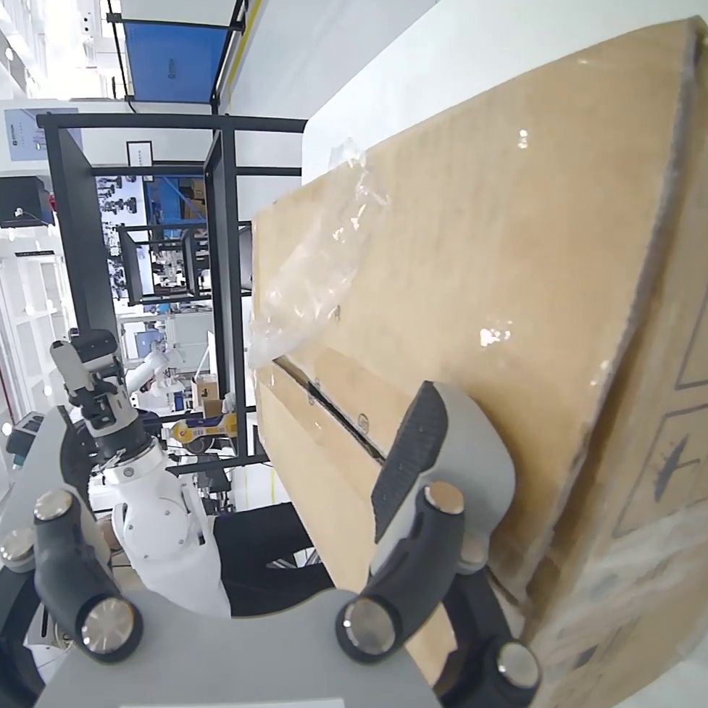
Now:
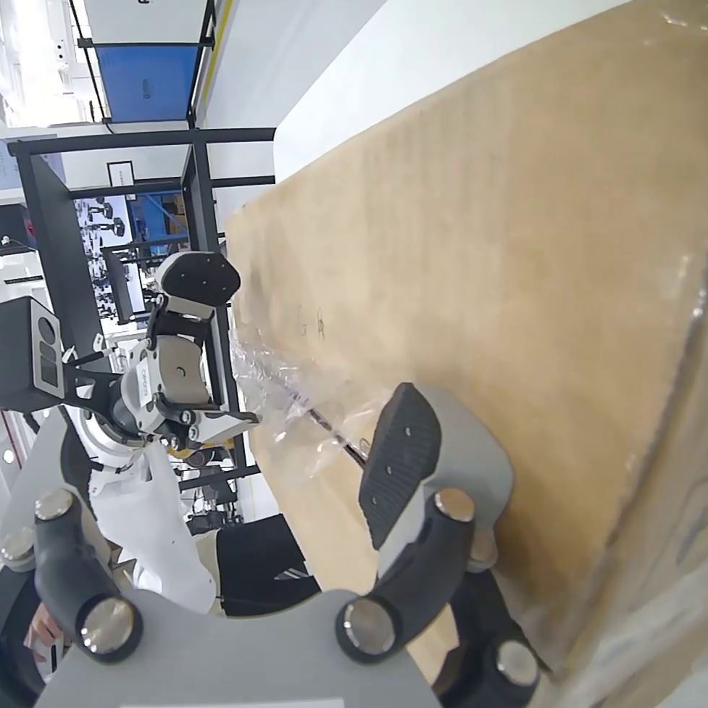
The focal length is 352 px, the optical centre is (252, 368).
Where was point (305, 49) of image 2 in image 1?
[336, 42]
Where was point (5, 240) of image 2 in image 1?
[18, 212]
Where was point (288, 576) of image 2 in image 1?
[276, 566]
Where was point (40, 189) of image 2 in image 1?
[64, 164]
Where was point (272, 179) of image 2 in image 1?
[298, 171]
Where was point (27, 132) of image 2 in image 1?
[47, 104]
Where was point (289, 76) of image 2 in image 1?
[318, 68]
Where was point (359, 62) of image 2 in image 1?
[404, 62]
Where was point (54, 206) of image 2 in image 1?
[77, 181]
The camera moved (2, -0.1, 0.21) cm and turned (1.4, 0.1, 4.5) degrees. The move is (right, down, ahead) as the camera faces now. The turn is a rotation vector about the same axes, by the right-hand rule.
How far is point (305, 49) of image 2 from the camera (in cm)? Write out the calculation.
Same point in image 1: (336, 42)
Lens distortion: too large to triangulate
Depth by eye ≈ 157.1 cm
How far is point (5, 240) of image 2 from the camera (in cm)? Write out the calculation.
Same point in image 1: (18, 212)
Lens distortion: small
Without the rotation = (18, 212) rotated by (-1.4, -0.1, -4.5) degrees = (8, 241)
Parallax in x = 8 − 5 = 3 px, too small to triangulate
Depth by eye ≈ 304.3 cm
